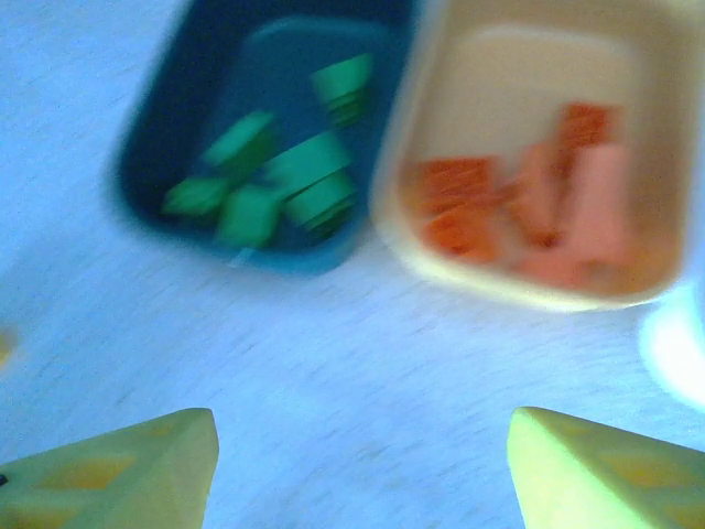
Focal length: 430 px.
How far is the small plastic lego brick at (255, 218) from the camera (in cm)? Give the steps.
Actual size ≈ 4.0 cm
Opposite edges: (222, 210), (277, 224)
Apparent size = √((277 - 222)² + (224 - 210)²) = 57 px
Distance = focal length × actual size / apparent size = 430 × 4.0 / 57 = 30.2 cm
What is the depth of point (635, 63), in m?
0.305
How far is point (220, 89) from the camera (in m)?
0.340
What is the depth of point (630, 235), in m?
0.240
